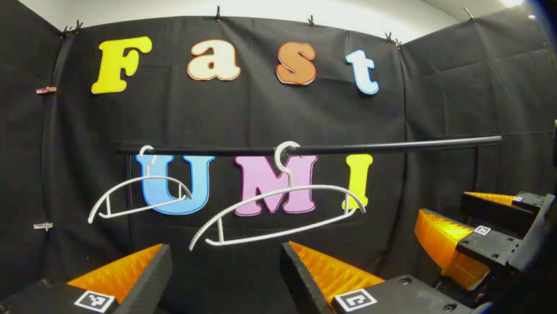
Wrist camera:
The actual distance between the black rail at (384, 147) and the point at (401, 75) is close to 1.206 m.
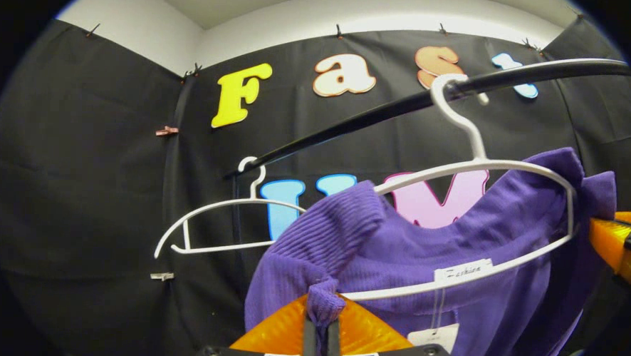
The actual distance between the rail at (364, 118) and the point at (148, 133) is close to 1.031 m.
